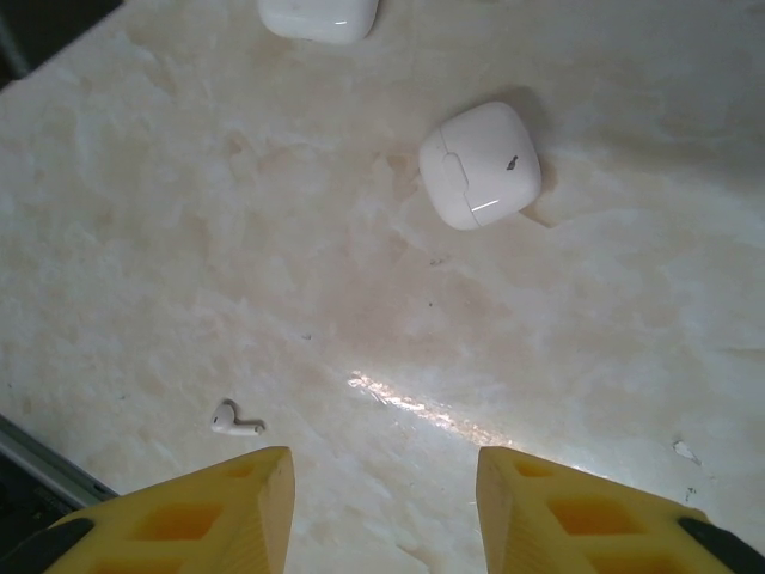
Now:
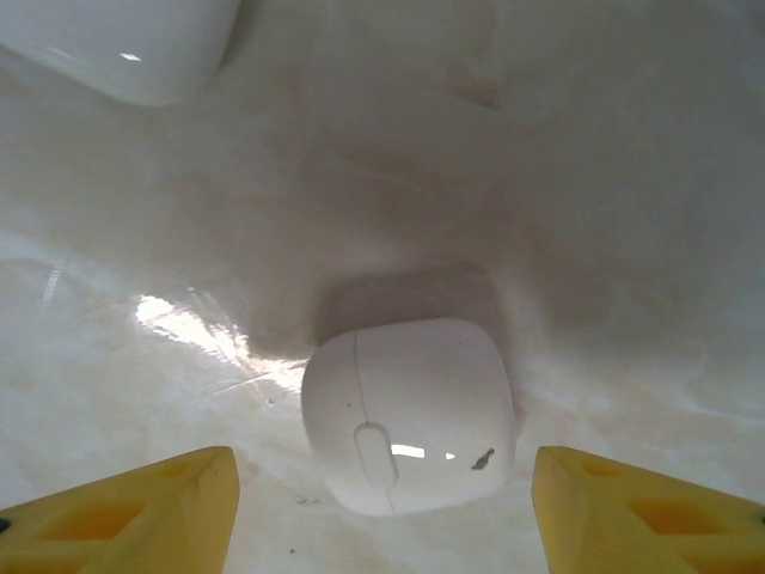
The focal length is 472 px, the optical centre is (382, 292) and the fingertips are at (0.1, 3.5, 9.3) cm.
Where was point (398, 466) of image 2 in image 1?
[467, 175]
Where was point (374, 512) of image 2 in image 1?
[464, 224]
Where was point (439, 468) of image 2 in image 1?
[489, 171]
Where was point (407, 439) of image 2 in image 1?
[470, 158]
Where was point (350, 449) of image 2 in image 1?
[442, 171]
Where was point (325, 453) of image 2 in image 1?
[432, 183]
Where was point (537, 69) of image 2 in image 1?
out of view
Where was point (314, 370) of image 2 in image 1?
[423, 141]
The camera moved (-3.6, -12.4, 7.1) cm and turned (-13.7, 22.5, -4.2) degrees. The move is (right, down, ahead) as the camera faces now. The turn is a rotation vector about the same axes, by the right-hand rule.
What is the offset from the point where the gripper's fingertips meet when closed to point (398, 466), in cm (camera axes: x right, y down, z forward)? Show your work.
In image 1: (467, 175)
Lens distortion: small
With the camera's turn undone = (467, 175) rotated by (13.7, -22.5, 4.2) degrees = (291, 43)
Disparity in y = 43 − 466 = -423 px
Pixels from centre = 43 − 292 = -249 px
Depth = (focal length × move down − pixels from centre × move ahead) ÷ disparity = (472 × (-12.4) − (-249) × 7.1) ÷ (-423) = (-5852.8 − (-1767.9)) ÷ (-423) = -4084.9 ÷ (-423) = 9.7 cm
Right of the camera = (x − centre x) × depth ÷ focal length = (398 − 382) × 9.7 ÷ 472 = 0.3 cm
Down from the camera = (y − centre y) × depth ÷ focal length = (466 − 292) × 9.7 ÷ 472 = 3.6 cm
From the fingertips = (right, down, depth) − fingertips = (0.3, 3.6, 9.7) − (0.1, 3.5, 9.3) = (0.2, 0.1, 0.4) cm
Between the fingers? yes
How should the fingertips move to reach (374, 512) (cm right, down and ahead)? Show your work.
In image 1: (464, 224)
Lens distortion: small
With the camera's turn undone = (464, 224) rotated by (13.7, -22.5, 4.2) degrees = (284, 100)
Disparity in y = 100 − 512 = -412 px
Pixels from centre = 100 − 292 = -192 px
Depth = (focal length × move down − pixels from centre × move ahead) ÷ disparity = (472 × (-12.4) − (-192) × 7.1) ÷ (-412) = (-5852.8 − (-1363.2)) ÷ (-412) = -4489.6 ÷ (-412) = 10.9 cm
Right of the camera = (x − centre x) × depth ÷ focal length = (374 − 382) × 10.9 ÷ 472 = -0.2 cm
Down from the camera = (y − centre y) × depth ÷ focal length = (512 − 292) × 10.9 ÷ 472 = 5.1 cm
From the fingertips = (right, down, depth) − fingertips = (-0.2, 5.1, 10.9) − (0.1, 3.5, 9.3) = (-0.3, 1.6, 1.6) cm
Between the fingers? no
